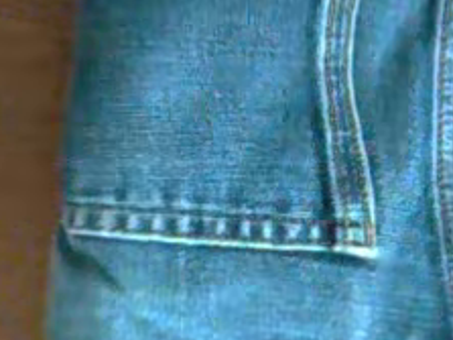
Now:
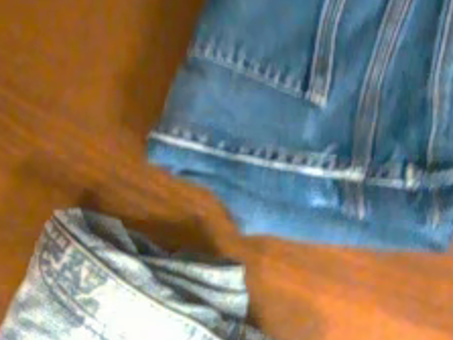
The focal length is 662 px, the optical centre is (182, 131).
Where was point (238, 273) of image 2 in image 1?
out of view
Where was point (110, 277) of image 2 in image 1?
out of view
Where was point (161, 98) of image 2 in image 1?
[37, 290]
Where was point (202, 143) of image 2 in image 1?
out of view
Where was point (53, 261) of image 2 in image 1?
out of view
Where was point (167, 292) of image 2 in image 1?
out of view
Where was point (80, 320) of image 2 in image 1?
out of view
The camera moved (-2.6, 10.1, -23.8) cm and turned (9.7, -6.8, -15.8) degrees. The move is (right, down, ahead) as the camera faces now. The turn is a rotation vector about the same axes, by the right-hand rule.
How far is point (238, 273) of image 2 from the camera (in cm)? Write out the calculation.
Same point in image 1: out of view, so can't triangulate
Estimated depth ≈ 41.8 cm
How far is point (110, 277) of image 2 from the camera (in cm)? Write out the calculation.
Same point in image 1: out of view, so can't triangulate
Estimated depth ≈ 37.6 cm
